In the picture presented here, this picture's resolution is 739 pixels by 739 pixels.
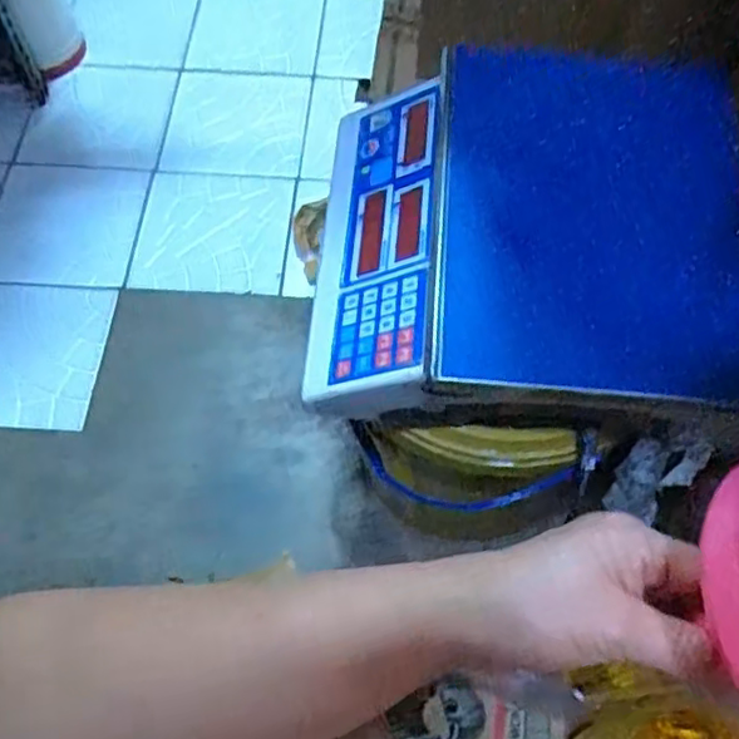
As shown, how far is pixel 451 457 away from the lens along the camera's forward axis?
571 mm

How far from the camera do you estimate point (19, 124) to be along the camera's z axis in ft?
3.669

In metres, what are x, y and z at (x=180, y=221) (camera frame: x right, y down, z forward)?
(-0.251, -0.196, 1.023)

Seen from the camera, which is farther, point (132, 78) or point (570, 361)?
point (132, 78)

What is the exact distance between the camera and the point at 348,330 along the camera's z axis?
535mm

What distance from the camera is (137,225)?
1061 mm

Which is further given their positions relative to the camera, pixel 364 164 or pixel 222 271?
pixel 222 271

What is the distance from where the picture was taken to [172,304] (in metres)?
0.981

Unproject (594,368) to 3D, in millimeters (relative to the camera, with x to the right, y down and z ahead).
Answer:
(169, -1, 562)

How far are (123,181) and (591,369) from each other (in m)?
0.788

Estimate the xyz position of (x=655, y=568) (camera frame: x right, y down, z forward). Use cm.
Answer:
(11.7, 8.2, 30.3)

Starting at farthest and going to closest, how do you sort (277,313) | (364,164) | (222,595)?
(277,313), (364,164), (222,595)

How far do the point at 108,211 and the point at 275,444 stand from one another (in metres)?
0.448

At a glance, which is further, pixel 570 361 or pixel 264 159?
pixel 264 159

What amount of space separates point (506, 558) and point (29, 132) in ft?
3.505

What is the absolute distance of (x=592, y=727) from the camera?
695 mm

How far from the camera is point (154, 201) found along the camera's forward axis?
105.6 centimetres

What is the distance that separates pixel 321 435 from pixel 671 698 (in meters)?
0.456

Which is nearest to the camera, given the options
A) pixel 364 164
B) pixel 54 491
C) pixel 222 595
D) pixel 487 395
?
pixel 222 595

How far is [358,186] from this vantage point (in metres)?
0.602

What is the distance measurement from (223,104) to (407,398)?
0.761 meters

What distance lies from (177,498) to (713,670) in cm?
59.5

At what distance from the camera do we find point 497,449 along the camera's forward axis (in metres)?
0.553
